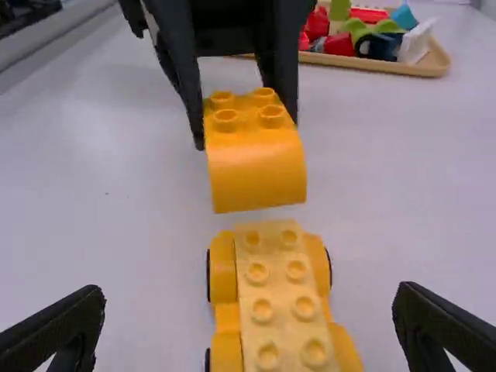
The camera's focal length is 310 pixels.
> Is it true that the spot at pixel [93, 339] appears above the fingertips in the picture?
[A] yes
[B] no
B
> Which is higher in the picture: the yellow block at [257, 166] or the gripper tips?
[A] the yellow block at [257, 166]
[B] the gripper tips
A
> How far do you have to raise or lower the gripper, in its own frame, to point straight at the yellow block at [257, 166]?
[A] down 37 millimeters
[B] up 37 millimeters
B
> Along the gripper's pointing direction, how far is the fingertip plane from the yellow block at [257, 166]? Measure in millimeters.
20 millimeters
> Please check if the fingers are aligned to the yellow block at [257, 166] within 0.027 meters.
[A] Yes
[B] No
B
